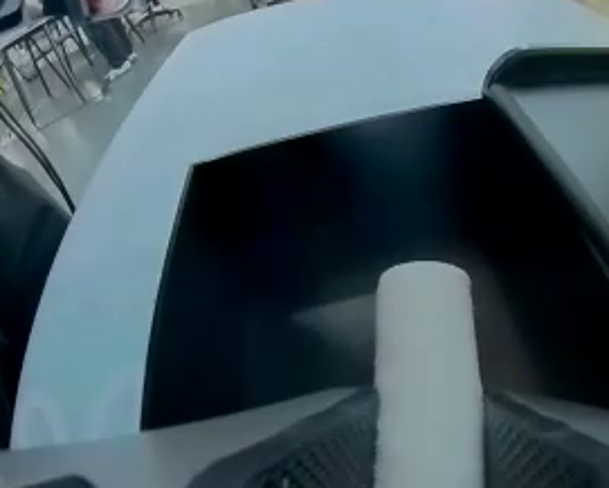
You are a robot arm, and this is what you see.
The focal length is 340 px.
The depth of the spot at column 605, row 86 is 9.3 cm.
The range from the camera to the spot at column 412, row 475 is 9.3 cm.
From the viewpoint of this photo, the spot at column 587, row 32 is 27.1 cm away.
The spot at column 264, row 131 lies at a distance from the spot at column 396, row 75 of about 12.5 cm.
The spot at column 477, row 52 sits 27.5 cm from the camera.
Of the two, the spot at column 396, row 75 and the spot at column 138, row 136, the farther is the spot at column 138, row 136.
